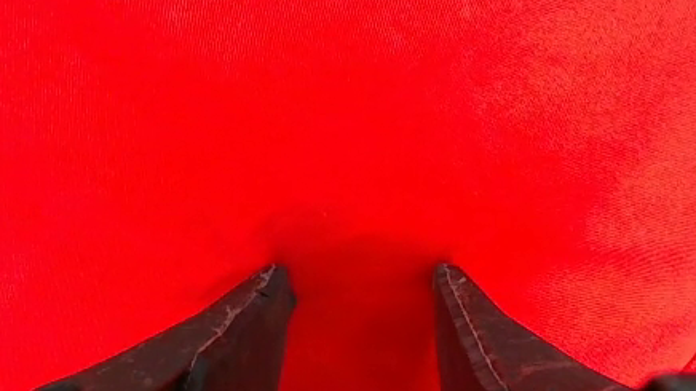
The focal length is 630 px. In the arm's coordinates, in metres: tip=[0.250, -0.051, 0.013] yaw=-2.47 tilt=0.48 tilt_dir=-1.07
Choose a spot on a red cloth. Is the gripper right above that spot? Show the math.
Red cloth: at (390, 29)
Spot straight below the gripper: (354, 270)
Offset right in the image ≈ 0.008 m
Offset up in the image ≈ 0.057 m
Image right, in the arm's axes = (cos(yaw), sin(yaw)) = (cos(-2.47), sin(-2.47)) = (-0.783, -0.622)
Image up, in the arm's axes = (-sin(yaw), cos(yaw)) = (0.622, -0.783)
Move = offset right × image right + offset up × image up = 0.008 × (-0.783, -0.622) + 0.057 × (0.622, -0.783) = (0.029, -0.050) m
Goal = tip + move = (0.250, -0.051) + (0.029, -0.050) = (0.279, -0.101) m
Distance to move = √(0.029² + (-0.050)²) = 0.058 m
Lined up (within 0.02 m)? 0.058 ≥ 0.02, so no
